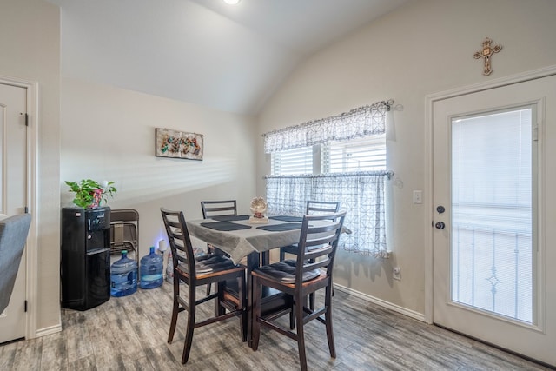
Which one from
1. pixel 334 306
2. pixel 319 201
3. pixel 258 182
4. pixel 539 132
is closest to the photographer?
pixel 539 132

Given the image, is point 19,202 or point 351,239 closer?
point 19,202

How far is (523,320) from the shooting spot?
1.85 m

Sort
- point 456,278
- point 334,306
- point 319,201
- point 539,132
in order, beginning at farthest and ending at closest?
point 319,201 → point 334,306 → point 456,278 → point 539,132

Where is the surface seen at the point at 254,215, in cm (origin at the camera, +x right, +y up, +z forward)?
(-22, -28, 249)

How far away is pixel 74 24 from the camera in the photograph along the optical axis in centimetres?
242

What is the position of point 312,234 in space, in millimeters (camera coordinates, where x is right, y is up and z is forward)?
(233, -331, 1780)

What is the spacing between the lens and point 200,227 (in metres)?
2.19

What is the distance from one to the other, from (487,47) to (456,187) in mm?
1085

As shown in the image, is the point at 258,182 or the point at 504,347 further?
the point at 258,182

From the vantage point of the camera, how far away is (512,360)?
1.82m

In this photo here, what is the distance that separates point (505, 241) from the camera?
6.35 feet

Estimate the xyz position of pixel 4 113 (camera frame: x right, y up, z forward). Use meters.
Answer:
(-2.05, 0.54, 1.96)

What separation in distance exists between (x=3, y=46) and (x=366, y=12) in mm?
3084

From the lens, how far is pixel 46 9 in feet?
6.87

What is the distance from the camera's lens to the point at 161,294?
292 centimetres

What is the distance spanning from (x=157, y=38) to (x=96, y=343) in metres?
2.86

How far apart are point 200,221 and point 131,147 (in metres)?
1.54

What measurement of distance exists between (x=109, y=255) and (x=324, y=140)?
2.72 m

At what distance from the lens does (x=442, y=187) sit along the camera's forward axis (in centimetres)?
223

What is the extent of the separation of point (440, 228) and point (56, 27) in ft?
11.8

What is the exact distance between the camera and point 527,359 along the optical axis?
5.95 ft
